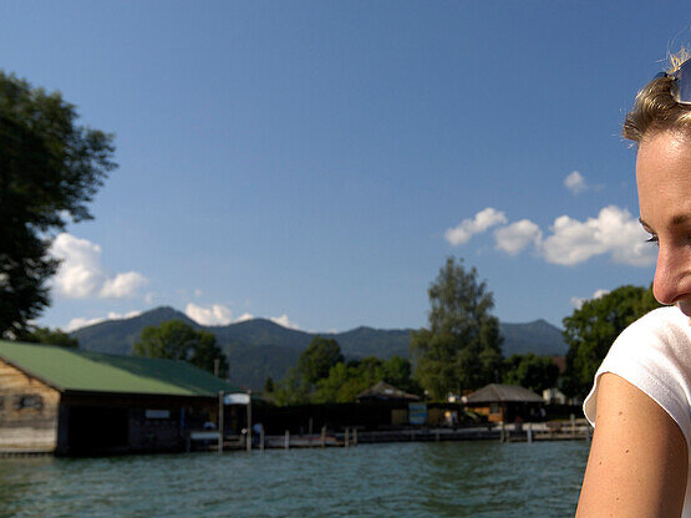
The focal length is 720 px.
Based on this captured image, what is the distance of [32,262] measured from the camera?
42.8 m

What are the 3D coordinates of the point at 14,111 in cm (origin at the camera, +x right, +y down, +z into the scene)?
(-1714, -769, 4264)

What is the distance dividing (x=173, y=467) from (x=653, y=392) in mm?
29681

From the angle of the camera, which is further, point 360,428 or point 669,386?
point 360,428

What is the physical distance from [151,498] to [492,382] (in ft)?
160

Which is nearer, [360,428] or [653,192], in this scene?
[653,192]

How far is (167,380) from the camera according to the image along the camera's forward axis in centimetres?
4307

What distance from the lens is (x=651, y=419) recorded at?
93 cm

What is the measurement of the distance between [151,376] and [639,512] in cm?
4400

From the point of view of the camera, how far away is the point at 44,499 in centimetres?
1841

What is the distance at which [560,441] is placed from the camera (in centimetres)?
4435

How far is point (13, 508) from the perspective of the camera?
17.0m

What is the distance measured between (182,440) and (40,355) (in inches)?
320

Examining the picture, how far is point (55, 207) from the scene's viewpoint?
141 feet

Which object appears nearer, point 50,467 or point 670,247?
point 670,247

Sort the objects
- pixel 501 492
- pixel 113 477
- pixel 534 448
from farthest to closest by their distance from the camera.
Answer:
pixel 534 448 > pixel 113 477 > pixel 501 492

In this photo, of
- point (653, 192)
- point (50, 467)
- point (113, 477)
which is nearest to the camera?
point (653, 192)

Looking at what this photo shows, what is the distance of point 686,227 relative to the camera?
36.6 inches

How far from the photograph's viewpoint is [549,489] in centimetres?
1830

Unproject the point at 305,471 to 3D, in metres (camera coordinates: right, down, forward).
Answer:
(-1.37, 7.82, 26.57)

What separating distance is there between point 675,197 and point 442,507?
1591 centimetres

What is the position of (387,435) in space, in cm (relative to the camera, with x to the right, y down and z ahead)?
(302, 1220, 4909)

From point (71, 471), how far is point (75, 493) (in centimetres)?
829
